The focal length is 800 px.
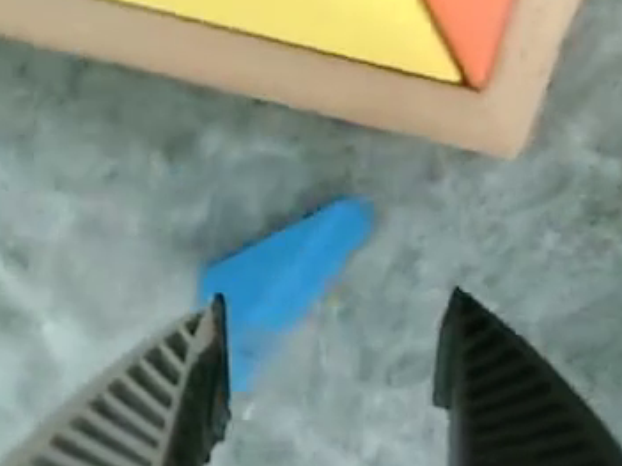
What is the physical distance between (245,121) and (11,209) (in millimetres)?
48

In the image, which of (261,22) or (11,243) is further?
(11,243)

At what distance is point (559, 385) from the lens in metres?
0.10

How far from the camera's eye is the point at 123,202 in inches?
5.87

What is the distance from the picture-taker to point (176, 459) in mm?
96

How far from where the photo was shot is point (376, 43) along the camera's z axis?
0.13 m

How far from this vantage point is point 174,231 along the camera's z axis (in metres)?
0.15

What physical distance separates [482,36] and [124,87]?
0.06 m

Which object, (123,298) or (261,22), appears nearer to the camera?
(261,22)

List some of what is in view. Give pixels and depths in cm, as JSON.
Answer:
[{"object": "light blue triangle", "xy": [284, 275], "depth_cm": 14.6}]

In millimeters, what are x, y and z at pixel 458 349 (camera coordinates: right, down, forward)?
(20, 16, 112)

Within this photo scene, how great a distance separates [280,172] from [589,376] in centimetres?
7.0

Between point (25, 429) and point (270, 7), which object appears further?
point (25, 429)

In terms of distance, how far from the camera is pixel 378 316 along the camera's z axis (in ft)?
0.51

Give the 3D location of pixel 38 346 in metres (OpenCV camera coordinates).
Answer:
(-0.056, 0.023, 0.165)

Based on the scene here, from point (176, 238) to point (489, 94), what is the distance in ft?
0.21

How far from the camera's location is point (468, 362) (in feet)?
0.35

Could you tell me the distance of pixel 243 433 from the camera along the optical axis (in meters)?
0.17
